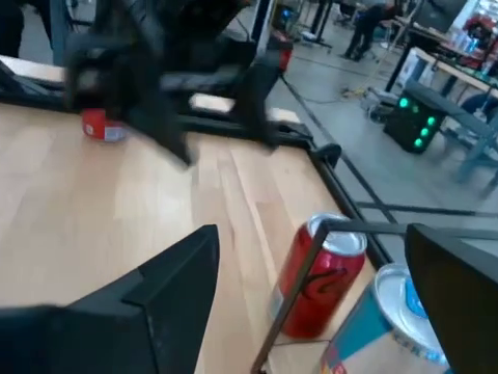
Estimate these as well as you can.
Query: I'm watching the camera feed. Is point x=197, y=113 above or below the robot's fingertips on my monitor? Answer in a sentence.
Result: In the image, point x=197, y=113 is above the robot's fingertips.
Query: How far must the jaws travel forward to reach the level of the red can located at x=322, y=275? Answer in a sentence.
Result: The remaining forward travel before the fingers are even with the red can located at x=322, y=275 is 13.7 cm.
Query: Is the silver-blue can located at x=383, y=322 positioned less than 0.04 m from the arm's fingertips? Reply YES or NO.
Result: NO
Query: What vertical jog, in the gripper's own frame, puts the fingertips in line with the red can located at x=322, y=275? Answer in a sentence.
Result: The TCP, moving up or down in the gripper's frame to center on the red can located at x=322, y=275, needs to go 10.9 cm down.
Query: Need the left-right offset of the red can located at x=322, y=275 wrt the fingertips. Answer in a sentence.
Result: The arm's lateral step to align the jaws with the red can located at x=322, y=275 is 2.6 cm right.
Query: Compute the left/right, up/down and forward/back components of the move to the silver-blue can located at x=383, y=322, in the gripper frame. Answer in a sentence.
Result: In the gripper frame, the offset from the fingertips to the silver-blue can located at x=383, y=322 is 4.0 cm right, 5.9 cm down and 2.9 cm forward.
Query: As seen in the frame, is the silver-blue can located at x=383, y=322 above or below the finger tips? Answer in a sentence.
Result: In the frame, the silver-blue can located at x=383, y=322 is below the finger tips.
